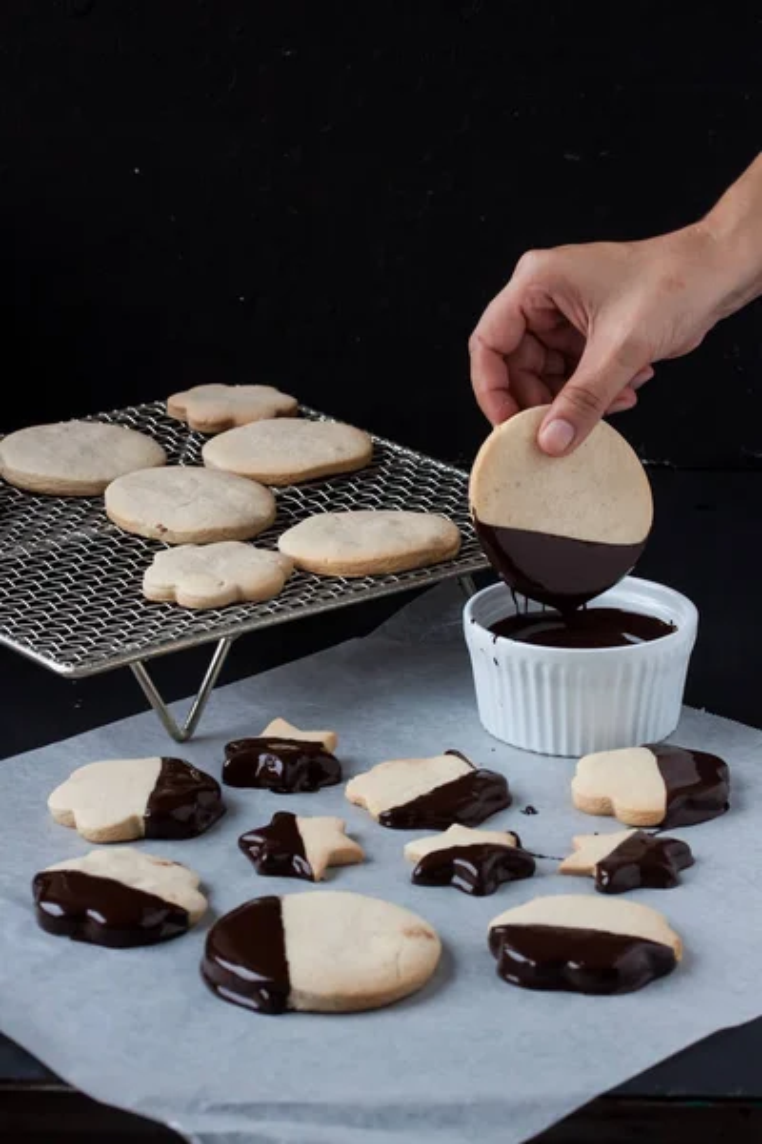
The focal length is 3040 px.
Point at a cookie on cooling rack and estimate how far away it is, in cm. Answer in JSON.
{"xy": [370, 542], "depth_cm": 121.0}
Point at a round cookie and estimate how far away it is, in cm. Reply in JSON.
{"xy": [319, 954], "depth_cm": 98.4}
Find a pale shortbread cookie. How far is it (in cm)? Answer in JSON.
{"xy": [593, 918], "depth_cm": 100.4}
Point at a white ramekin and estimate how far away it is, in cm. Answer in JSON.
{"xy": [581, 677], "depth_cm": 114.9}
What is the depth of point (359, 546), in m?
1.207
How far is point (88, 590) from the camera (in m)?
1.204
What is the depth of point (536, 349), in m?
1.258
